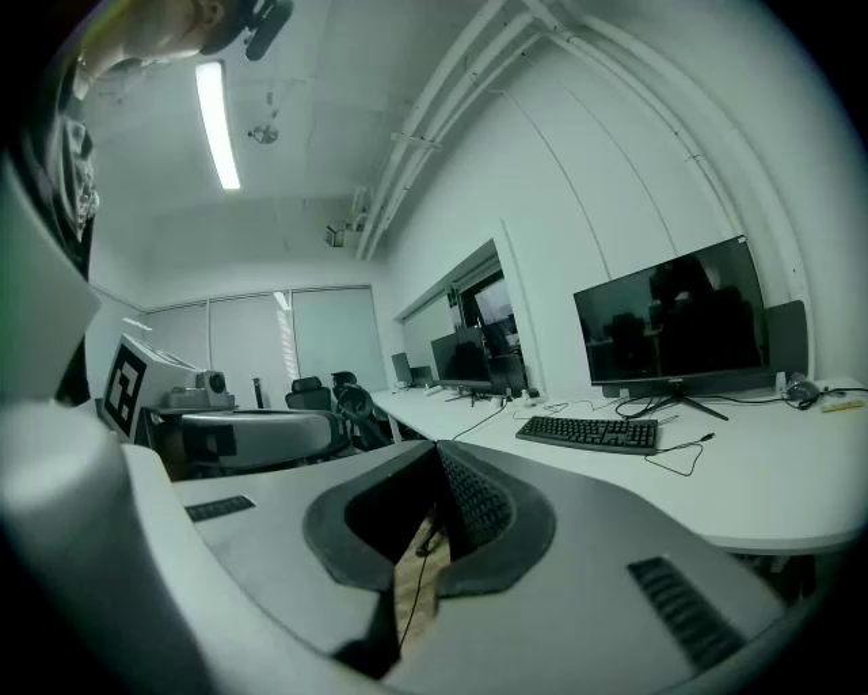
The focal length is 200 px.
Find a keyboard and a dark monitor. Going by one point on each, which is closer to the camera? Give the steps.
Keyboard: pixel (594, 435), depth: about 47.6 cm
Dark monitor: pixel (459, 353), depth: about 135.3 cm
Compare the depths: 47.6 < 135.3
Answer: keyboard
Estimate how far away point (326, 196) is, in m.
2.515
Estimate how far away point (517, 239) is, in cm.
112.7
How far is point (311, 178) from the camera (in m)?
2.114
